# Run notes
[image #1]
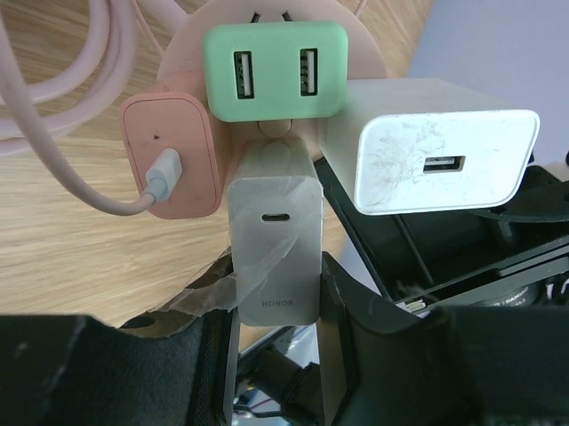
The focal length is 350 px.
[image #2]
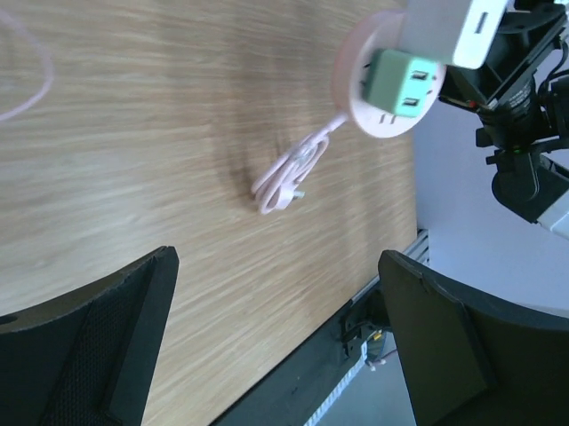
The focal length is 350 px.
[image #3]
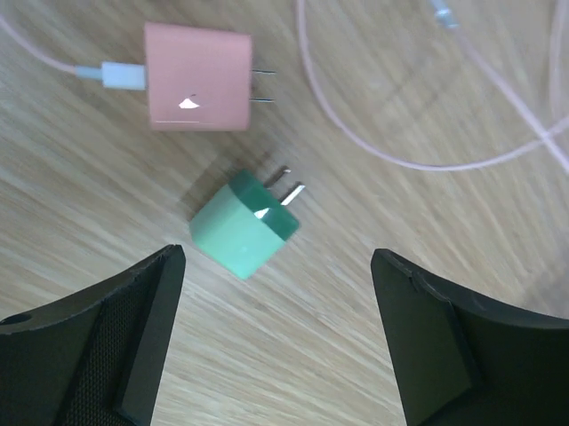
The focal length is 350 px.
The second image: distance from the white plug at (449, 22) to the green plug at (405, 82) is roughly 45 millimetres
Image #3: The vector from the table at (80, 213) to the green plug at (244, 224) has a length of 81 millimetres.
